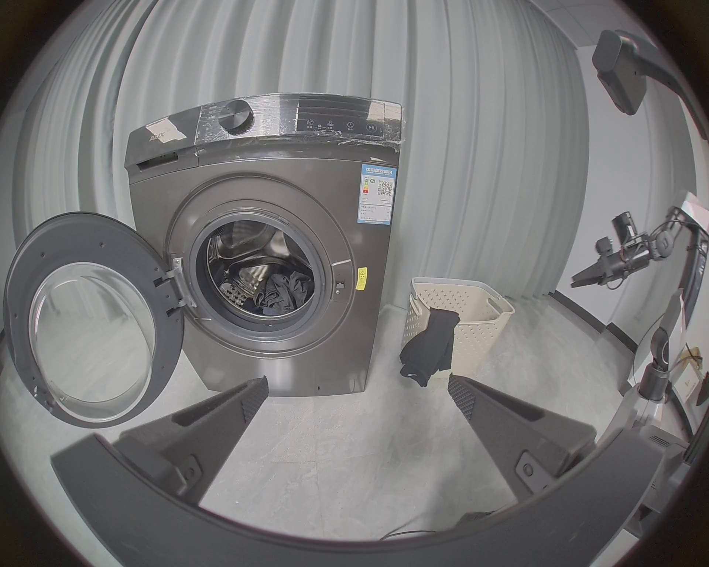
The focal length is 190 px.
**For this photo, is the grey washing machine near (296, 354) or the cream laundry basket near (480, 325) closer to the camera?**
The grey washing machine

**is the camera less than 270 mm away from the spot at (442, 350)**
No

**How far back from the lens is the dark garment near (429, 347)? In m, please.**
0.572 m

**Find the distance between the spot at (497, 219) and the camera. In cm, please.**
99.3 cm

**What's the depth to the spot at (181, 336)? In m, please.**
0.359 m

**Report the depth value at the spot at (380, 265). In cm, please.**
41.3 cm

